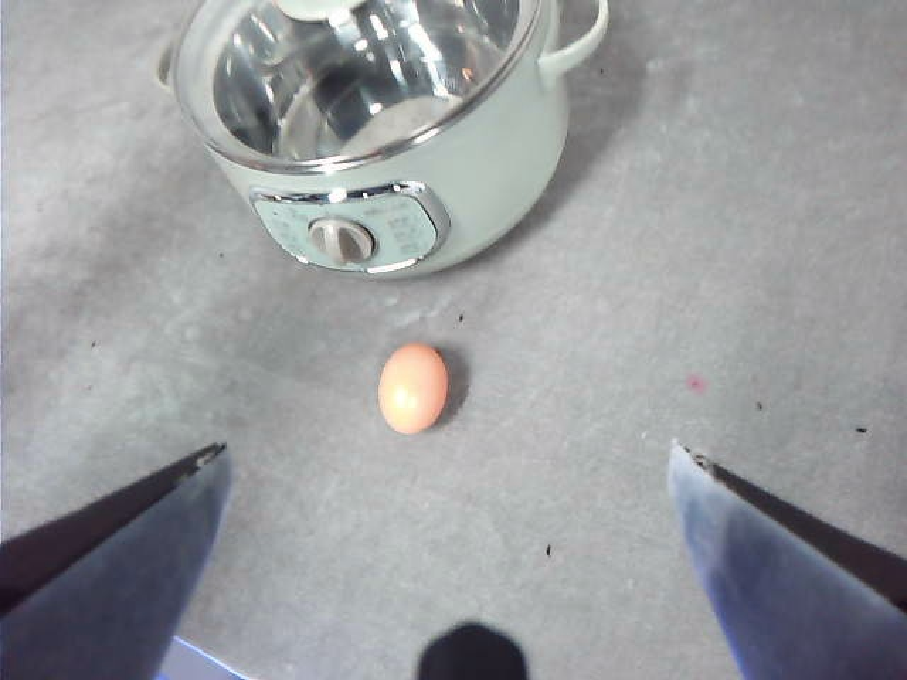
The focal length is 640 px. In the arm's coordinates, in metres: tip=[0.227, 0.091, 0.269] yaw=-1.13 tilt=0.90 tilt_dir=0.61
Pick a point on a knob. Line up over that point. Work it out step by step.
Knob: at (337, 237)
Spot straight below the gripper: (557, 608)
Offset right in the image ≈ -0.107 m
Offset up in the image ≈ 0.192 m
Image right, in the arm's axes = (cos(yaw), sin(yaw)) = (cos(-1.13), sin(-1.13)) = (0.427, -0.904)
Image up, in the arm's axes = (-sin(yaw), cos(yaw)) = (0.904, 0.427)
Move = offset right · image right + offset up · image up = -0.107 · (0.427, -0.904) + 0.192 · (0.904, 0.427) = (0.128, 0.179) m
Target = tip + move = (0.227, 0.091) + (0.128, 0.179) = (0.355, 0.270) m
Distance to move = √(0.128² + 0.179²) = 0.220 m
Lined up before the move (within 0.02 m)? 0.220 ≥ 0.02, so no
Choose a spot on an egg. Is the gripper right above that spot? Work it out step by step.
Egg: at (414, 376)
Spot straight below the gripper: (557, 608)
Offset right in the image ≈ -0.076 m
Offset up in the image ≈ 0.129 m
Image right, in the arm's axes = (cos(yaw), sin(yaw)) = (cos(-1.13), sin(-1.13)) = (0.427, -0.904)
Image up, in the arm's axes = (-sin(yaw), cos(yaw)) = (0.904, 0.427)
Move = offset right · image right + offset up · image up = -0.076 · (0.427, -0.904) + 0.129 · (0.904, 0.427) = (0.084, 0.124) m
Target = tip + move = (0.227, 0.091) + (0.084, 0.124) = (0.311, 0.215) m
Distance to move = √(0.084² + 0.124²) = 0.150 m
Lined up (within 0.02 m)? 0.150 ≥ 0.02, so no
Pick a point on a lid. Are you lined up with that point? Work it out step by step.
Lid: at (285, 92)
Spot straight below the gripper: (557, 608)
Offset right in the image ≈ -0.167 m
Offset up in the image ≈ 0.340 m
Image right, in the arm's axes = (cos(yaw), sin(yaw)) = (cos(-1.13), sin(-1.13)) = (0.427, -0.904)
Image up, in the arm's axes = (-sin(yaw), cos(yaw)) = (0.904, 0.427)
Move = offset right · image right + offset up · image up = -0.167 · (0.427, -0.904) + 0.340 · (0.904, 0.427) = (0.236, 0.296) m
Target = tip + move = (0.227, 0.091) + (0.236, 0.296) = (0.463, 0.387) m
Distance to move = √(0.236² + 0.296²) = 0.379 m
Lined up (within 0.02 m)? 0.379 ≥ 0.02, so no
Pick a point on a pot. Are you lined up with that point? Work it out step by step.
Pot: at (407, 169)
Spot straight below the gripper: (557, 608)
Offset right in the image ≈ -0.059 m
Offset up in the image ≈ 0.211 m
Image right, in the arm's axes = (cos(yaw), sin(yaw)) = (cos(-1.13), sin(-1.13)) = (0.427, -0.904)
Image up, in the arm's axes = (-sin(yaw), cos(yaw)) = (0.904, 0.427)
Move = offset right · image right + offset up · image up = -0.059 · (0.427, -0.904) + 0.211 · (0.904, 0.427) = (0.166, 0.143) m
Target = tip + move = (0.227, 0.091) + (0.166, 0.143) = (0.393, 0.234) m
Distance to move = √(0.166² + 0.143²) = 0.219 m
Lined up (within 0.02 m)? 0.219 ≥ 0.02, so no
